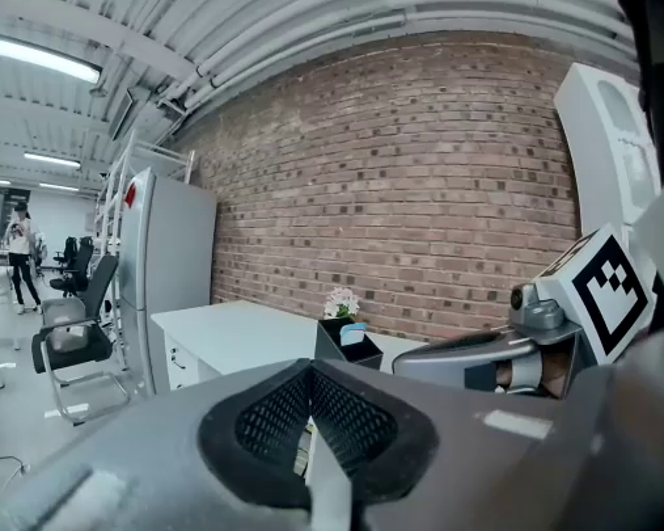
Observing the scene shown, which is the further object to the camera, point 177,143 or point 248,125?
point 177,143

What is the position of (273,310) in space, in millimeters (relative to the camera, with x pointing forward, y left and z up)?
(1074, 332, -256)

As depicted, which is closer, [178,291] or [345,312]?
[345,312]

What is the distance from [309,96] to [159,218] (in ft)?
3.949

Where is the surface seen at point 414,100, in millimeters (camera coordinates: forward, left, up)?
(817, -447, 834)

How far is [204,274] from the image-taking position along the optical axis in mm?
1211

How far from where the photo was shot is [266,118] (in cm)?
116.7

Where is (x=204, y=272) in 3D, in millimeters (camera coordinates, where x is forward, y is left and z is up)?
(1209, 884, -47)

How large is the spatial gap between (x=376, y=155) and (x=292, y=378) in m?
1.040

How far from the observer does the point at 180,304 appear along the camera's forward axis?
1.038 m

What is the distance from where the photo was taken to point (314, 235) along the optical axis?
102.3cm

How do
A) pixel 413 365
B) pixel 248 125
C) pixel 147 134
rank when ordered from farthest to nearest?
pixel 147 134, pixel 248 125, pixel 413 365

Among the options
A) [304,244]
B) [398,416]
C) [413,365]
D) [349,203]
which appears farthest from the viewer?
[304,244]

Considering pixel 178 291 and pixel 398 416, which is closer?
pixel 398 416

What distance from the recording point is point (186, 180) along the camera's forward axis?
1395mm

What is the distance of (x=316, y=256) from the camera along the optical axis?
40.17 inches

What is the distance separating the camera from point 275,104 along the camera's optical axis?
114.3 cm

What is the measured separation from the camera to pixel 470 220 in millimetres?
758

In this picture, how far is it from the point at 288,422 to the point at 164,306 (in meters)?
1.324

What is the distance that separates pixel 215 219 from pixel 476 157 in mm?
1660

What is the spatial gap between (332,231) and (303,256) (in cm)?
20.7

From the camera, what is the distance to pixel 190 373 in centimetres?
61.2

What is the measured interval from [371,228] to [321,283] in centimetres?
36.7
